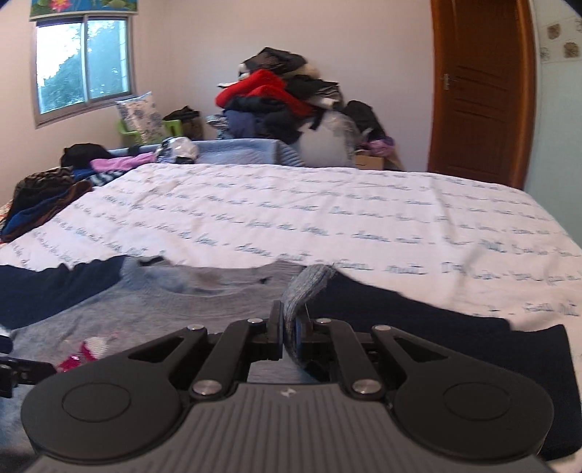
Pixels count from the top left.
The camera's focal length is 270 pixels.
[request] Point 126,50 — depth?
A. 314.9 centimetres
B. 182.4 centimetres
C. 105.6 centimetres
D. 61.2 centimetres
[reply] B.
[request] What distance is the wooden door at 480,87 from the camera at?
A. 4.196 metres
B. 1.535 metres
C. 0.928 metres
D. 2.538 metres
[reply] B.
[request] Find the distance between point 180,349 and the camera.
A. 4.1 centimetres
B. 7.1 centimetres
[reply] B.
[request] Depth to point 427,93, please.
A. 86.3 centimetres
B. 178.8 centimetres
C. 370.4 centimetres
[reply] B.
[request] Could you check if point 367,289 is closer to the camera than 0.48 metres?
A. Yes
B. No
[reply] A.
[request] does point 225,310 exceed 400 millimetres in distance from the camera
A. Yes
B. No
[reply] B.
